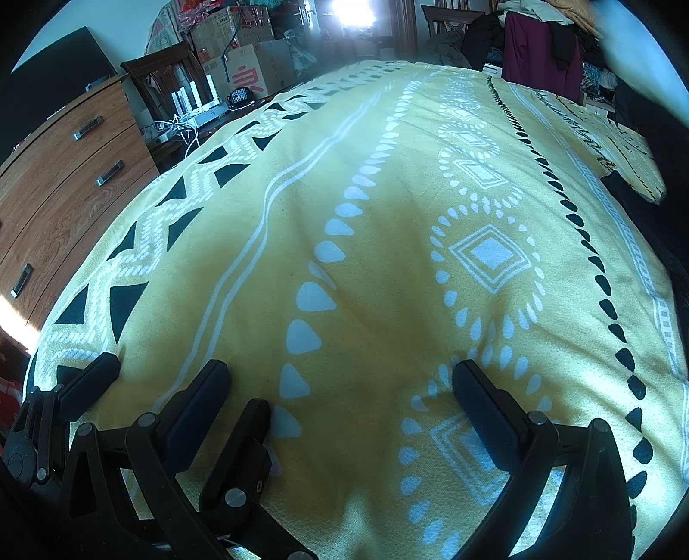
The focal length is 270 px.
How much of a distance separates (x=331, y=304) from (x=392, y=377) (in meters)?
0.046

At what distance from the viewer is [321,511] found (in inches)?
3.00

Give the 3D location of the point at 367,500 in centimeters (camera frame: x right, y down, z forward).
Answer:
(1.0, 8.5, 7.8)

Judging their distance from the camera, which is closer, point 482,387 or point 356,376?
point 482,387

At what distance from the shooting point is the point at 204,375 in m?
0.091

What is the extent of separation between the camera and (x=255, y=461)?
0.074 m

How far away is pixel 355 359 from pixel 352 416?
26mm

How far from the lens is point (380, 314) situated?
0.127 metres

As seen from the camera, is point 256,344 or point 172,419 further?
point 256,344

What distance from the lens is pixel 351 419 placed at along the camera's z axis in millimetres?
99

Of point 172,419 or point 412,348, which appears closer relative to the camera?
point 172,419

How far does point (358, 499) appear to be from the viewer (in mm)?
79

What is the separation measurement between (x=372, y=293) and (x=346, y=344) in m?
0.031

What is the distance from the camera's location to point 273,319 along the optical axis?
0.128 metres

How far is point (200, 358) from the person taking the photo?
11.7cm

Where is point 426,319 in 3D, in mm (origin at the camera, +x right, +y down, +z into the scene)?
(42, 17, 123)

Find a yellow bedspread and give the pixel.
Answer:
[387, 267]

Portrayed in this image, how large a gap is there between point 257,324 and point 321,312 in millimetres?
33
